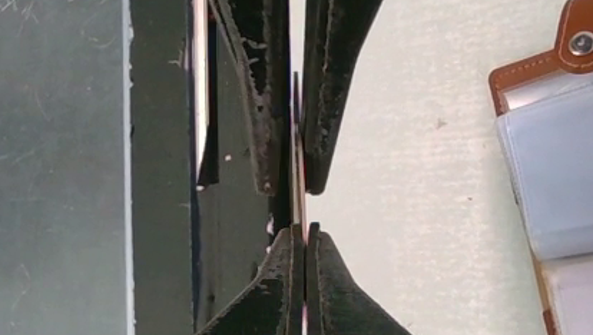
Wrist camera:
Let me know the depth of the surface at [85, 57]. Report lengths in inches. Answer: The camera is 17.6 in from the surface at [85, 57].
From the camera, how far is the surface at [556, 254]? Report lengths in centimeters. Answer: 23.7 cm, roughly.
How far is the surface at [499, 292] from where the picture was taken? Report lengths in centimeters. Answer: Somewhere near 26.1 cm.
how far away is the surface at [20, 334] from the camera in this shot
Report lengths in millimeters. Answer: 500 mm from the camera.
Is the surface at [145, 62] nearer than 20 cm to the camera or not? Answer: No.
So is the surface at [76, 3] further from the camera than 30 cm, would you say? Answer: Yes.
